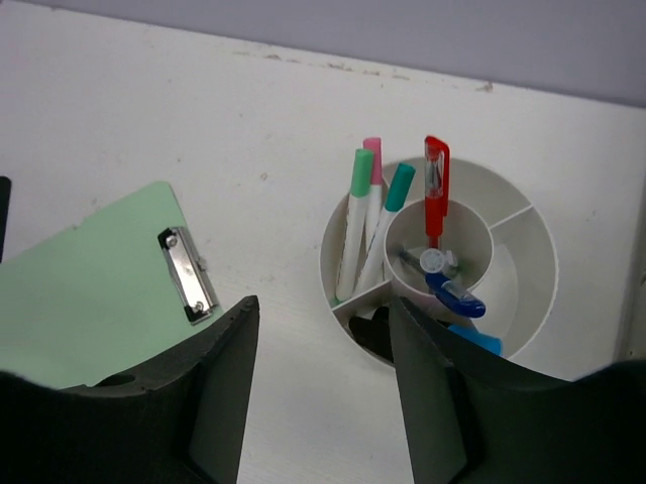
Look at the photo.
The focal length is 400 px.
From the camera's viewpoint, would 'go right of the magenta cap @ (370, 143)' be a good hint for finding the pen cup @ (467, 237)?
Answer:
yes
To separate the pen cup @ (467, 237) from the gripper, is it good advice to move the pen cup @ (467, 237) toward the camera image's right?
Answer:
yes
